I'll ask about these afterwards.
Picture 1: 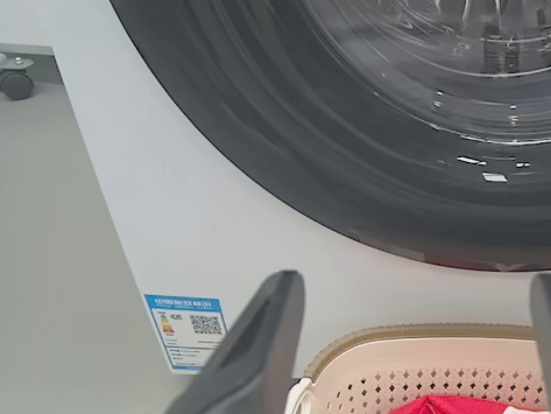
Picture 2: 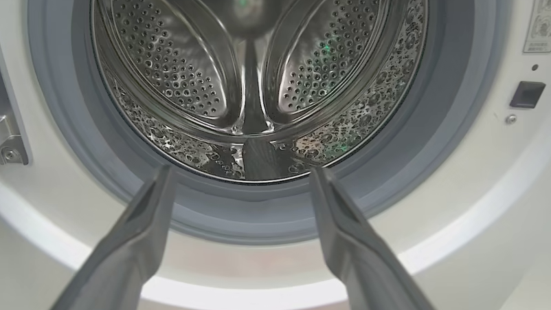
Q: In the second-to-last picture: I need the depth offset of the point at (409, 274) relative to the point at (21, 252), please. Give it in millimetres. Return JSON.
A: {"value_mm": -384}
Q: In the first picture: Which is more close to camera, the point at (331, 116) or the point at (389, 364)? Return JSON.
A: {"value": "point at (331, 116)"}
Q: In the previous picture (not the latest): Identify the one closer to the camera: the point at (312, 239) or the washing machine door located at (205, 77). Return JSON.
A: {"value": "washing machine door located at (205, 77)"}
